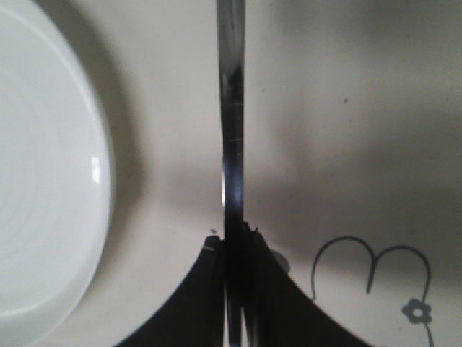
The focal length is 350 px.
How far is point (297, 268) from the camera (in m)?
0.16
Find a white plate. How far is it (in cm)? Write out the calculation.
Location: (55, 180)
Edge pixels: (55, 27), (55, 326)
Size in the image = 326 - 27 = 299 px
Real size ≈ 13.8 cm
Depth = focal length × real size / size in the image = 350 × 13.8 / 299 = 16.2 cm
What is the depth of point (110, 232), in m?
0.17
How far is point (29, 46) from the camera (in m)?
0.16
